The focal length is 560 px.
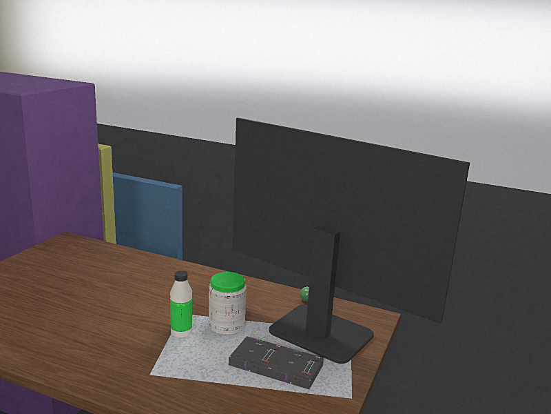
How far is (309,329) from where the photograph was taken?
1362mm

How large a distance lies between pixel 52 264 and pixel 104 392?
641mm

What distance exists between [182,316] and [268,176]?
0.387 m

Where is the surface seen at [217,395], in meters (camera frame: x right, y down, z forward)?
(-0.117, 0.384, 1.147)

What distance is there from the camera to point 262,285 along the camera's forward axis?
1605mm

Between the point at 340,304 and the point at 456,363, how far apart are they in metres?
1.328

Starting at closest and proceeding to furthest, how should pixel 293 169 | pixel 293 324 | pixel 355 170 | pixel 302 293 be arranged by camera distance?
1. pixel 355 170
2. pixel 293 169
3. pixel 293 324
4. pixel 302 293

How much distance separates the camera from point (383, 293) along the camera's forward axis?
1.246 metres

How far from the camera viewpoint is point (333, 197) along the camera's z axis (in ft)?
4.134

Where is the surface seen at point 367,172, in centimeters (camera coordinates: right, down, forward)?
(19.5, -7.4, 119.4)

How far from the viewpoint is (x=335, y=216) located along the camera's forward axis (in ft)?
4.161

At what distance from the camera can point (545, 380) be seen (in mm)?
2497

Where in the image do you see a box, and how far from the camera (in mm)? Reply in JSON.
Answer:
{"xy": [277, 362], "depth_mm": 1226}

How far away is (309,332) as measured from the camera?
53.70 inches

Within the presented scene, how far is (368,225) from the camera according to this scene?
4.021 feet

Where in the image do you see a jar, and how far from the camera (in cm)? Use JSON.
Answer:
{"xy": [226, 303], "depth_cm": 131.9}

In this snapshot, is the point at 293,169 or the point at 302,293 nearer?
the point at 293,169

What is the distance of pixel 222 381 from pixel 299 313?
32.7 cm

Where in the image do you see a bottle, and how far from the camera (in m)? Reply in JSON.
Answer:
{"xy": [181, 306], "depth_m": 1.308}

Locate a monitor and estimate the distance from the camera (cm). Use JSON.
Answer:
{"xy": [346, 226], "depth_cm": 126.0}

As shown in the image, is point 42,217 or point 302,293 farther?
point 42,217
